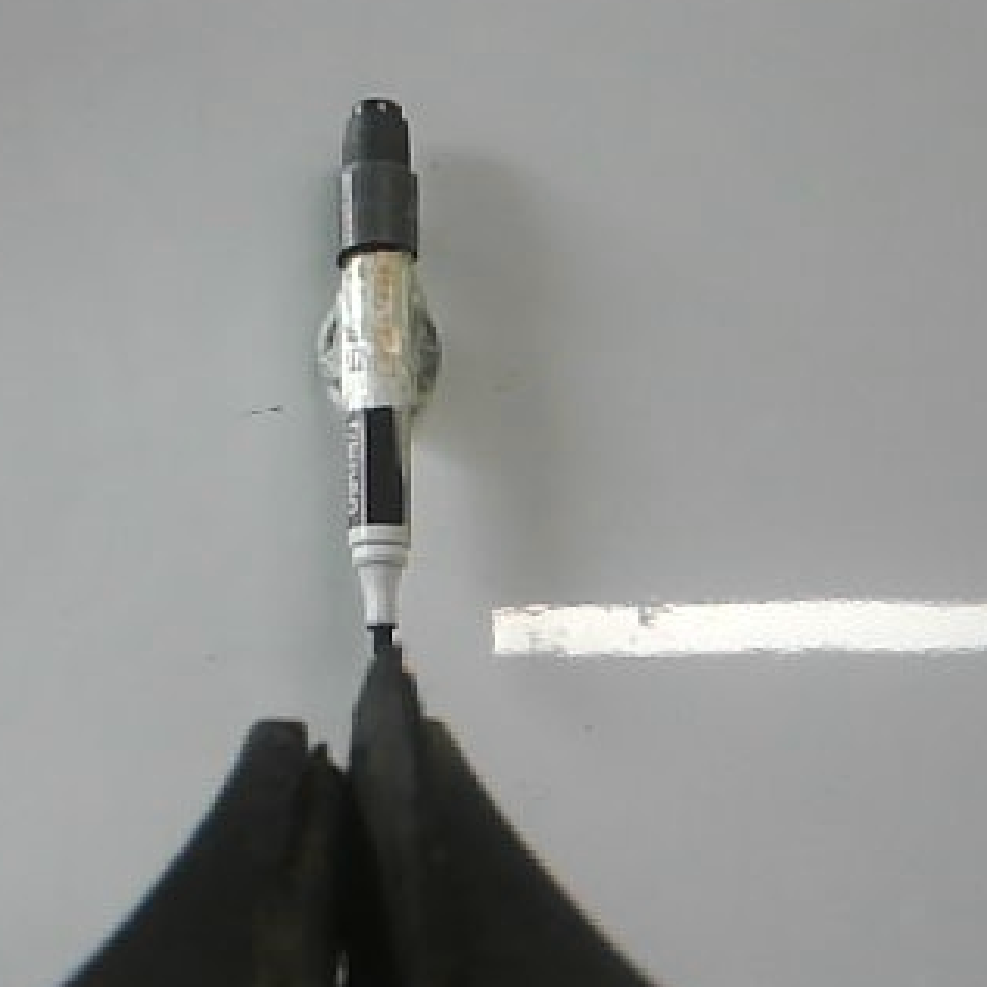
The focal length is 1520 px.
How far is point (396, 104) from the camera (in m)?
0.373
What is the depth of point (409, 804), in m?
0.104
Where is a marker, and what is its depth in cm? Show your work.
Position in the image: (375, 347)
Opposite edges: (379, 98), (379, 649)
Size in pixels = 649 - 98 = 551 px
True size ~ 13.2 cm
Distance from the camera = focal length * true size / size in pixels = 1520 * 13.2 / 551 = 36.4 cm
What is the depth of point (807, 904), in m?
0.353
